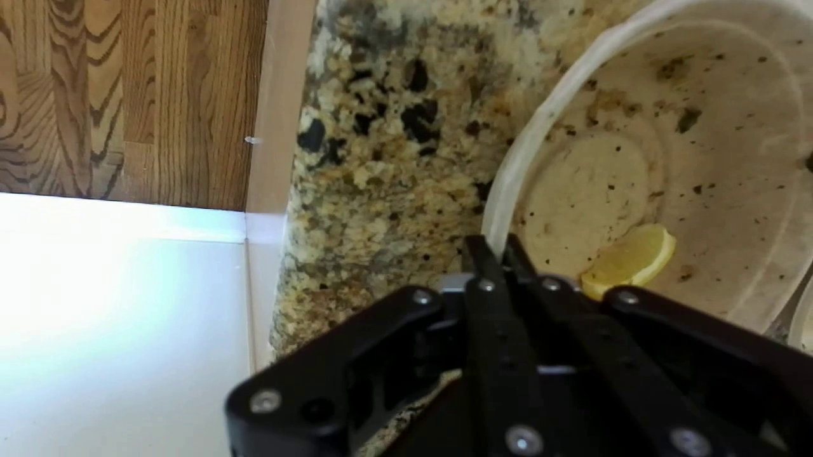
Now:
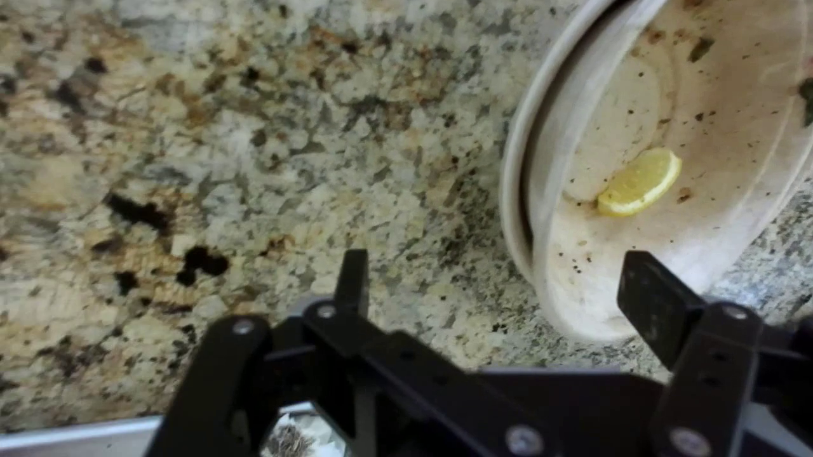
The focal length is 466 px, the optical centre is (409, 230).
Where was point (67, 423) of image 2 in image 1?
out of view
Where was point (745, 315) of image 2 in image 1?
on the gripper
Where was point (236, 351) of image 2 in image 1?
on the gripper
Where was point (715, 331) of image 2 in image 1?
on the gripper
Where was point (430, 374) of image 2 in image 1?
on the gripper
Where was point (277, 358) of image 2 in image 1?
on the gripper
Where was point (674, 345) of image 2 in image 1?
on the gripper
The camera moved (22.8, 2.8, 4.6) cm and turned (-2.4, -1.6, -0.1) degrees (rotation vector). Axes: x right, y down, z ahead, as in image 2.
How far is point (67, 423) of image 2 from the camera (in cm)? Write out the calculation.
Same point in image 1: out of view, so can't triangulate
Depth by eye ~ 27.4 cm
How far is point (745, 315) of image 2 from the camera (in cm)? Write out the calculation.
Same point in image 1: it moves with the camera, so can't triangulate
Depth by eye ~ 11.5 cm
